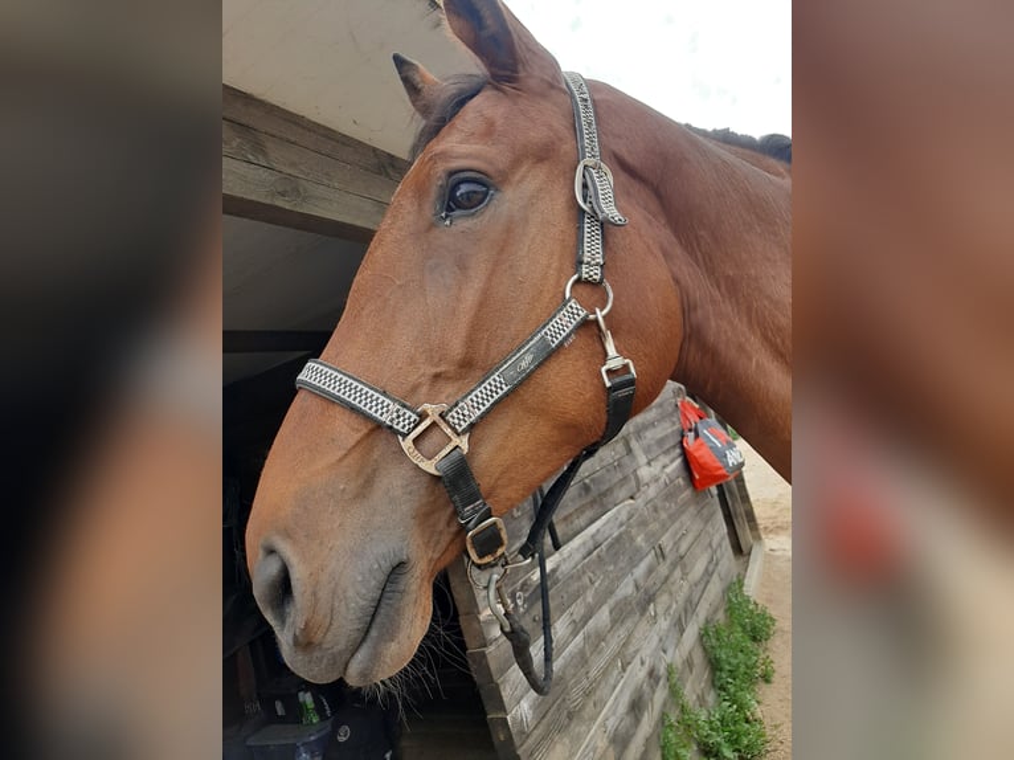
Quick one: depth of the silver buckle at 610,352?
Roughly 26 inches from the viewpoint.
Please tell me how long the silver buckle at 610,352 is.
Looks like 3 inches.
